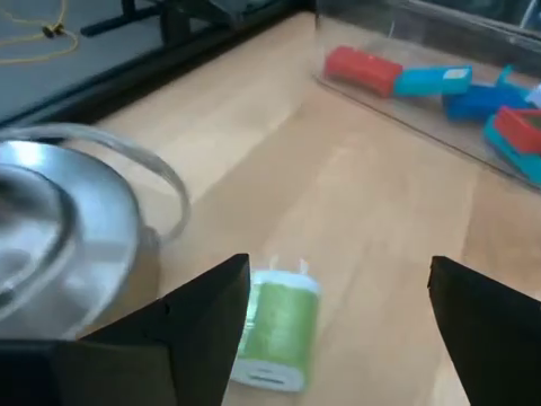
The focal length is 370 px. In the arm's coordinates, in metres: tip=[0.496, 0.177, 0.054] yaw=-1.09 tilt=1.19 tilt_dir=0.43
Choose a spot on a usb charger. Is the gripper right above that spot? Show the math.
Usb charger: pixel (276, 327)
Spot straight below the gripper: (320, 329)
Error right in the picture: about -0.016 m
Error up in the picture: about -0.003 m
Picture right, in the arm's axes = (cos(yaw), sin(yaw)) = (cos(-1.09), sin(-1.09)) = (0.462, -0.887)
Picture up, in the arm's axes = (-sin(yaw), cos(yaw)) = (0.887, 0.462)
Move = error right * picture right + error up * picture up = -0.016 * (0.462, -0.887) + (-0.003) * (0.887, 0.462) = (-0.010, 0.013) m
Goal = tip + move = (0.496, 0.177) + (-0.010, 0.013) = (0.486, 0.190) m
Length of the move = sqrt((-0.010)^2 + 0.013^2) = 0.016 m
Lined up (within 0.02 m)? 0.016 < 0.02, so yes
